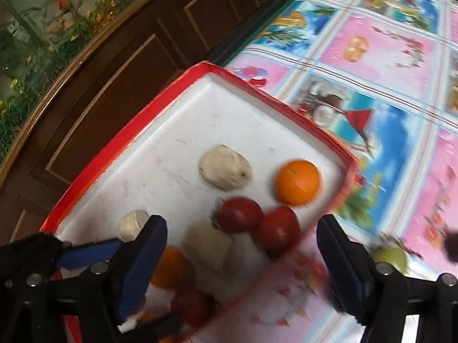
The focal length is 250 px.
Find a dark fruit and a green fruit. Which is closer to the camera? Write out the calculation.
Dark fruit: pixel (237, 214), depth ~ 17.0 cm
Green fruit: pixel (393, 255), depth ~ 12.6 cm
Comparison: 12.6 < 17.0
Closer to the camera: green fruit
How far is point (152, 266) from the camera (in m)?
0.090
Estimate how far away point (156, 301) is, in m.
0.176
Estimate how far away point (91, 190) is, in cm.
24.8
